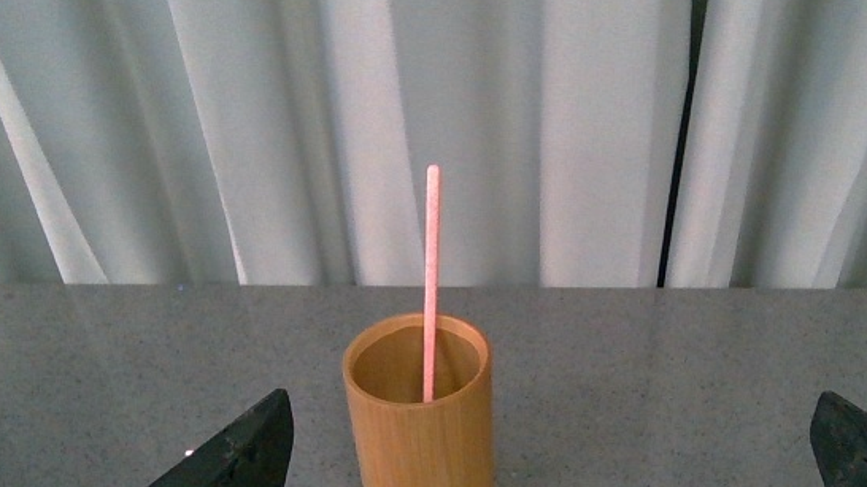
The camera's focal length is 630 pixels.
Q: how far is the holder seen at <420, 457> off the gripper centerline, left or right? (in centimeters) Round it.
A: 4 left
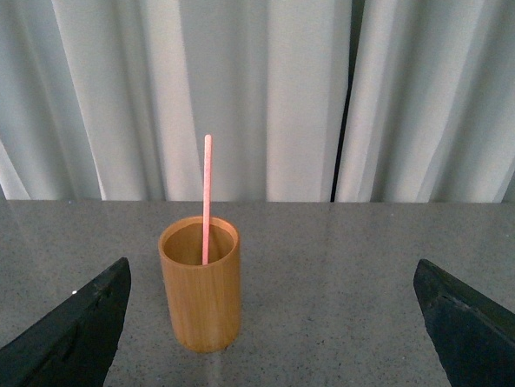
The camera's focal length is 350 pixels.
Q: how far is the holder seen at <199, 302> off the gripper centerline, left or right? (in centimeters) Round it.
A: 5 left
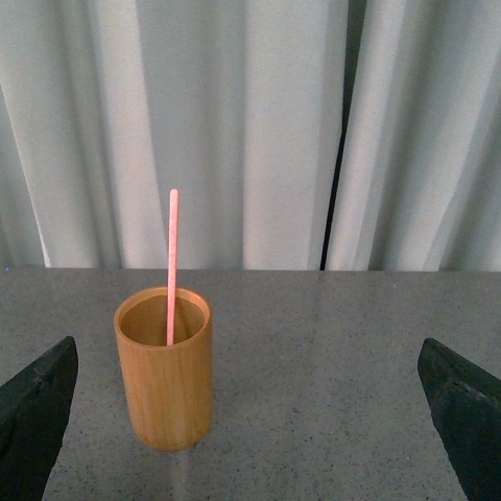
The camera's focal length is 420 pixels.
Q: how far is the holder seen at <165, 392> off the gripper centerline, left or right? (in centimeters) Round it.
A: 4 left
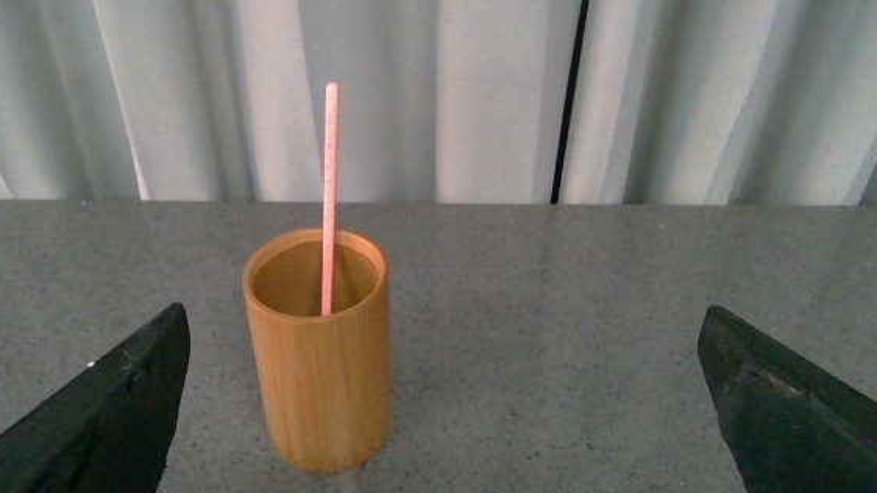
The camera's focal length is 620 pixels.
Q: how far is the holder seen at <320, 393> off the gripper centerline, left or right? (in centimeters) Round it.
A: 4 left
